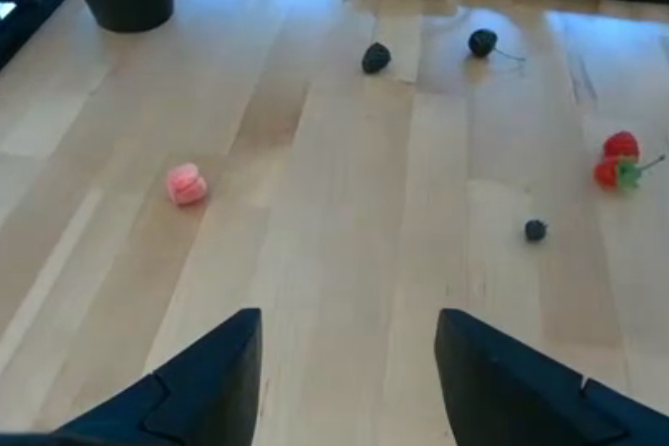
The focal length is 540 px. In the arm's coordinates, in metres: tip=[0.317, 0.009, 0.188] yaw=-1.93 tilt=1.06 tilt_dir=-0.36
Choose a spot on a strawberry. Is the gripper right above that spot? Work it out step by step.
Strawberry: pixel (620, 159)
Going straight down, the gripper lands: below the picture
Gap right in the picture: about 0.227 m
Gap up in the picture: about 0.252 m
Picture right, in the arm's axes = (cos(yaw), sin(yaw)) = (cos(-1.93), sin(-1.93)) = (-0.352, -0.936)
Picture up, in the arm's axes = (-sin(yaw), cos(yaw)) = (0.936, -0.352)
Move = gap right * picture right + gap up * picture up = 0.227 * (-0.352, -0.936) + 0.252 * (0.936, -0.352) = (0.156, -0.301) m
Target = tip + move = (0.317, 0.009) + (0.156, -0.301) = (0.473, -0.292) m
Distance to move = sqrt(0.156^2 + (-0.301)^2) = 0.339 m
Lined up (within 0.02 m)? 0.339 >= 0.02, so no
